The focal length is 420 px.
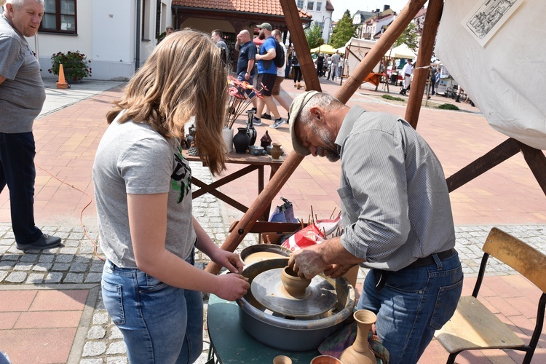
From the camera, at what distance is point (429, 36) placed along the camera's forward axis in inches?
97.6

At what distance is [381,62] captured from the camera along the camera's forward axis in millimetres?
26172

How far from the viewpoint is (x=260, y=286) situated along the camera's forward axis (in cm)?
186

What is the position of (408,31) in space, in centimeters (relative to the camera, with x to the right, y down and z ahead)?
(1024, -1139, 3188)

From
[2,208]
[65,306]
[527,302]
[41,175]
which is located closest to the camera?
[65,306]

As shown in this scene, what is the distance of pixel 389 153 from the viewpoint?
147 centimetres

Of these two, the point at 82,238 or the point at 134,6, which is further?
the point at 134,6

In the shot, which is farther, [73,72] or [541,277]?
[73,72]

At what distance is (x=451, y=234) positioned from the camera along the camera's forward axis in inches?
68.4

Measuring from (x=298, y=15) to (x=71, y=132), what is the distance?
5.84 m

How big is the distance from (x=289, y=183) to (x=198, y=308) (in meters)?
4.14

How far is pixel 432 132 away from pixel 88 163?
8941 millimetres

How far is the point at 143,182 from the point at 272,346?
848 mm

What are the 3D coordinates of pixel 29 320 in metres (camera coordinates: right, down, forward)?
(-1.60, 0.91, 2.76)

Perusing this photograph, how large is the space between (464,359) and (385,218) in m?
2.03

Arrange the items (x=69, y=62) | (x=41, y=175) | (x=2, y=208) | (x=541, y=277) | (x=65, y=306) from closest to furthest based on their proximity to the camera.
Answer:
(x=541, y=277) → (x=65, y=306) → (x=2, y=208) → (x=41, y=175) → (x=69, y=62)

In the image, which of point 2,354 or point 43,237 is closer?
point 2,354

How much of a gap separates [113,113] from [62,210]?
3.33 meters

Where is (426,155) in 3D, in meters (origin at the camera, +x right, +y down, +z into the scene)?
(0.59, -0.10, 1.60)

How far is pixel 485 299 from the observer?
11.7 feet

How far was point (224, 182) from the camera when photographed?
12.7ft

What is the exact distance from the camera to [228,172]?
6.03 metres

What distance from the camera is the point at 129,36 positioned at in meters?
14.1
